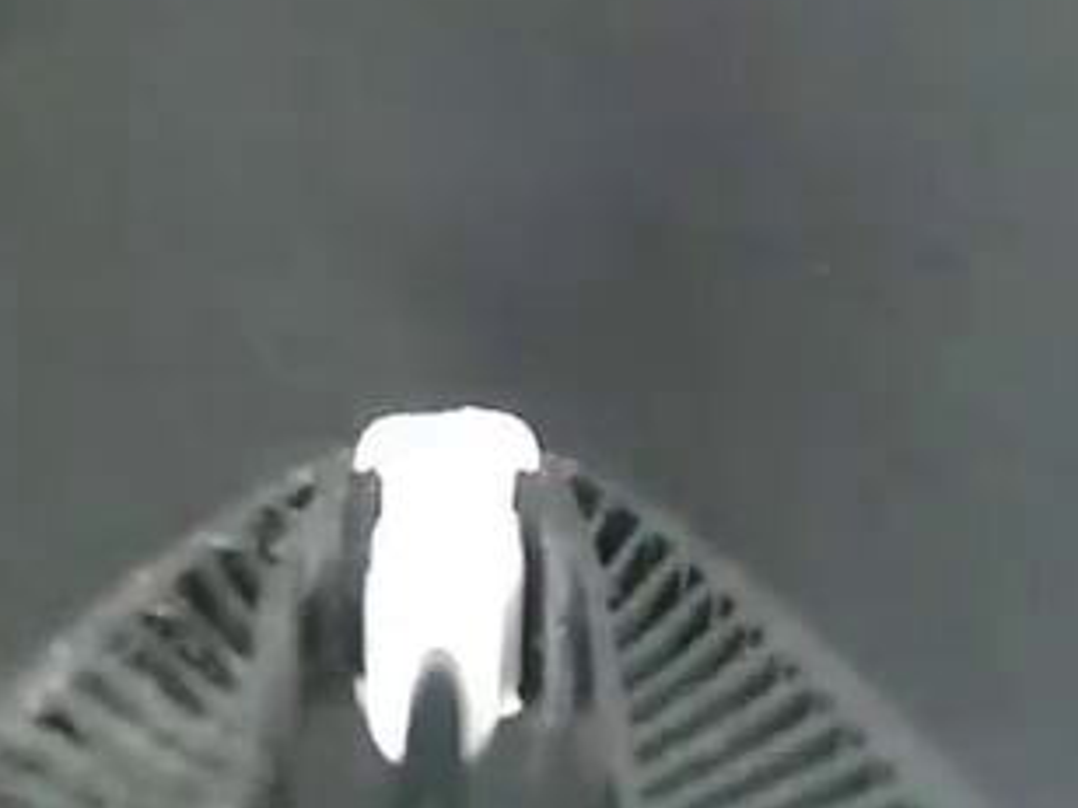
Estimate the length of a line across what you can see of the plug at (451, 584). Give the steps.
Real size ≈ 1.2 cm
Endpoints: (365, 584), (523, 584)
Apparent size = 523 − 365 = 158 px
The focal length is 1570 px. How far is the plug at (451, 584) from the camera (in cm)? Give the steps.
Depth = focal length × real size ÷ apparent size = 1570 × 1.2 ÷ 158 = 11.9 cm
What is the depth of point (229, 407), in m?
0.195
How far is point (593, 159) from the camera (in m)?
0.223
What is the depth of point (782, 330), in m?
0.227
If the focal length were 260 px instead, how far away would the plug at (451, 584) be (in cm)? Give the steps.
Depth = focal length × real size ÷ apparent size = 260 × 1.2 ÷ 158 = 2.0 cm
